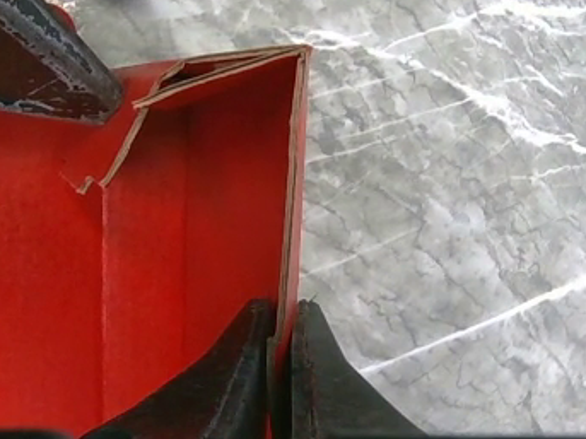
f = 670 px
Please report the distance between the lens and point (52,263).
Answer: 18.5 cm
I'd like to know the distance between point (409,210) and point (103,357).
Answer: 10.8 cm
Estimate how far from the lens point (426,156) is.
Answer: 22.5 cm
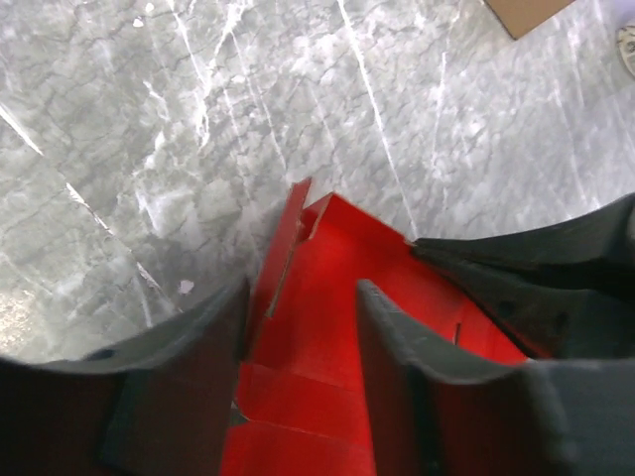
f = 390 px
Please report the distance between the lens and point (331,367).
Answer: 19.4 cm
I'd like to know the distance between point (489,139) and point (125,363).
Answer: 29.6 cm
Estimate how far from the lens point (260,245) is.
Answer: 18.7 cm
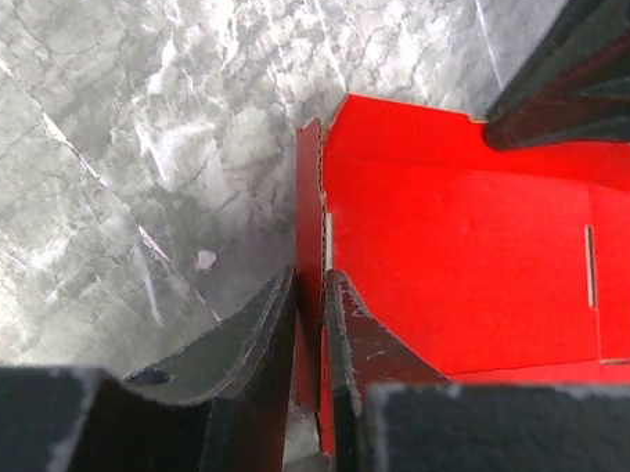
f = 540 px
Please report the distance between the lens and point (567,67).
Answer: 15.4 cm
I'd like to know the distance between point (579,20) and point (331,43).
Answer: 8.1 cm
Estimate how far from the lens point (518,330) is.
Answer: 20.8 cm
